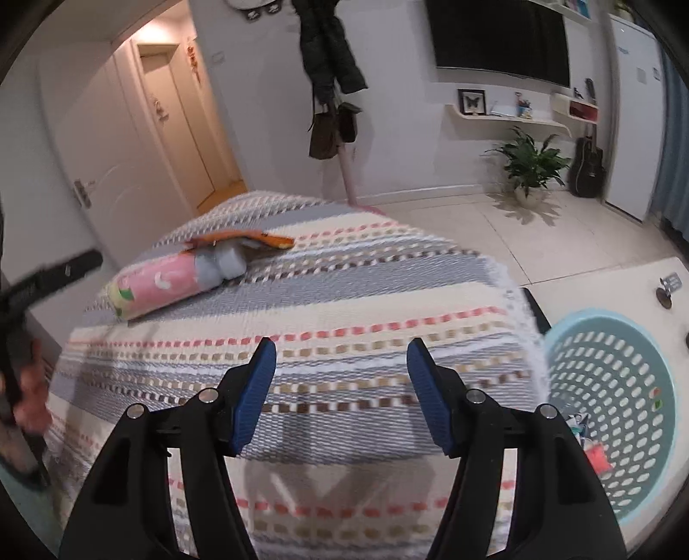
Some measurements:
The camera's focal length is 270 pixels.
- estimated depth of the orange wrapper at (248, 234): 235 millimetres
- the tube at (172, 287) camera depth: 218 millimetres
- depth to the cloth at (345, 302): 210 millimetres
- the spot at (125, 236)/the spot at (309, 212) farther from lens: the spot at (125, 236)
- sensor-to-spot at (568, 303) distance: 891 millimetres
